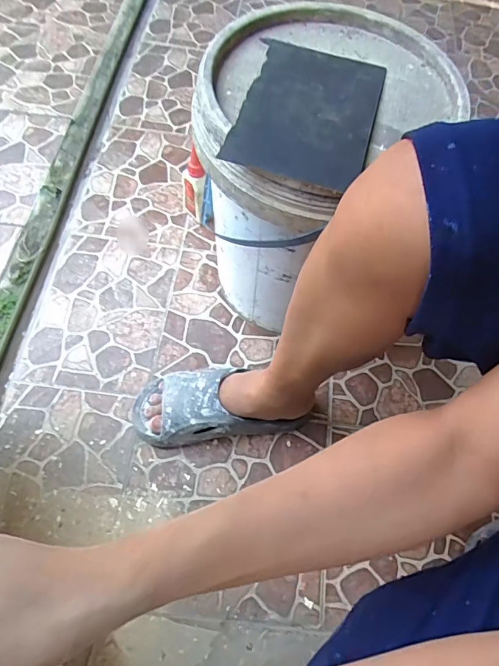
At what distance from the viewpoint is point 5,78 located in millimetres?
1047

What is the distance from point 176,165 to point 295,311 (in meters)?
0.646

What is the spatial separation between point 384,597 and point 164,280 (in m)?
0.608

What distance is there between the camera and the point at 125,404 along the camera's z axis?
70.9cm

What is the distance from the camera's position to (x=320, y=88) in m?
0.495

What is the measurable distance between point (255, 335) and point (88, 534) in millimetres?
396

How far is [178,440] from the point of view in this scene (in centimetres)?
66.9

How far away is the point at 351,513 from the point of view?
11.20 inches

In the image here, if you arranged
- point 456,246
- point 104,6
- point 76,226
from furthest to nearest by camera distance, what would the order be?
point 104,6 → point 76,226 → point 456,246

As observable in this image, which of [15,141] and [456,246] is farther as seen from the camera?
[15,141]

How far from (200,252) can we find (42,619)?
2.286 feet

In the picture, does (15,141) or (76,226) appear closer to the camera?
(76,226)

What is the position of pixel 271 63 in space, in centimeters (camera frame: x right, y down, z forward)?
(2.6, -31.0, 51.3)

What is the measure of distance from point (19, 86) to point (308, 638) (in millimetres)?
1221

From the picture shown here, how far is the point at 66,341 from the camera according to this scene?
0.753 metres

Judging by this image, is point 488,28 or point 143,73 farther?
point 488,28

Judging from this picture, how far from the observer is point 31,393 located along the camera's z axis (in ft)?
2.317

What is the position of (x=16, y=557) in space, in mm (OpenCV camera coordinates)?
(-123, 118, 237)

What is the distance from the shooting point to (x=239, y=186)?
0.471 meters

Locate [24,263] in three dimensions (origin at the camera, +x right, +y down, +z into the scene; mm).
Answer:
(-411, -126, 826)

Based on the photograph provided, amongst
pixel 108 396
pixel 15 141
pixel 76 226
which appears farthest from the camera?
pixel 15 141

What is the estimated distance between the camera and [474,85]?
114.3cm

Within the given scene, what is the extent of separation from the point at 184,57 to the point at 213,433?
933 mm
